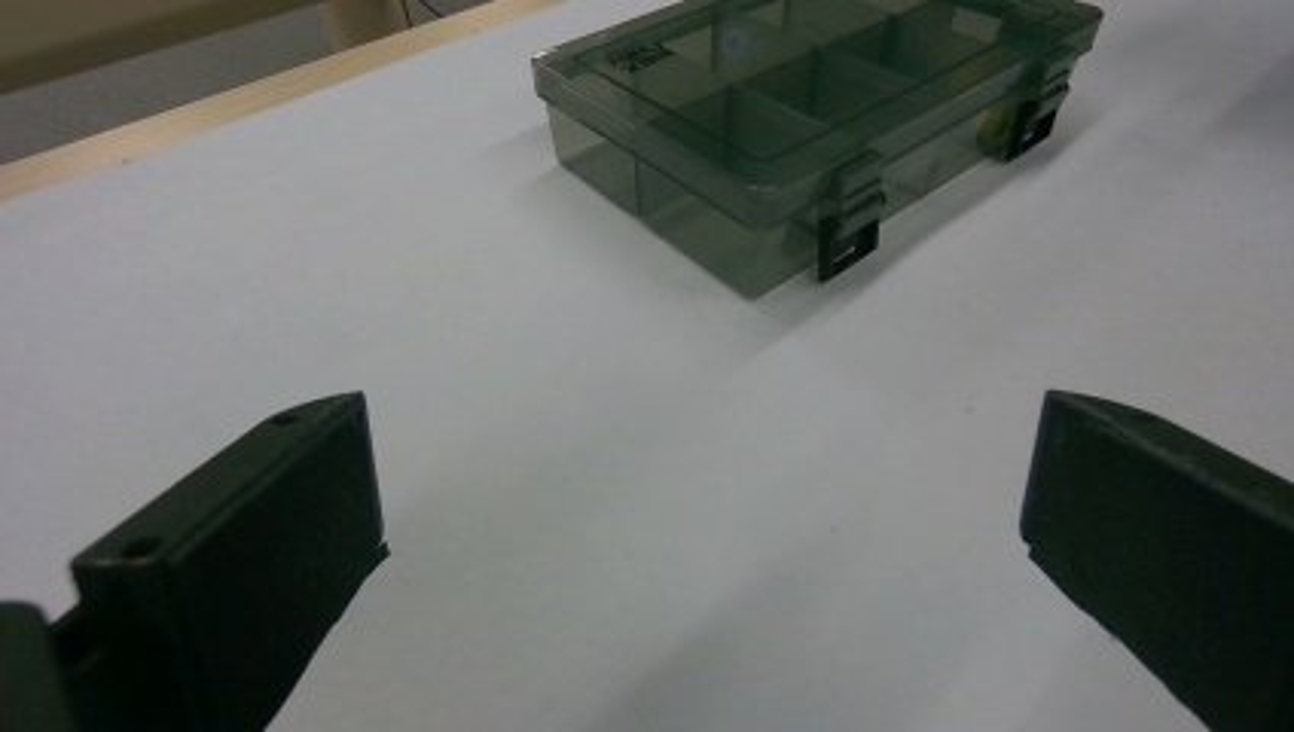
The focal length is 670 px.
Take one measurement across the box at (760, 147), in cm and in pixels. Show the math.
Physical span ≈ 20.5 cm
Opposite edges: (556, 147), (1030, 147)
Span in pixels = 1030 − 556 = 474 px
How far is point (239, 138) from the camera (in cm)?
33.2
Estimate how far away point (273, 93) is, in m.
0.41
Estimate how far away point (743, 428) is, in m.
0.20
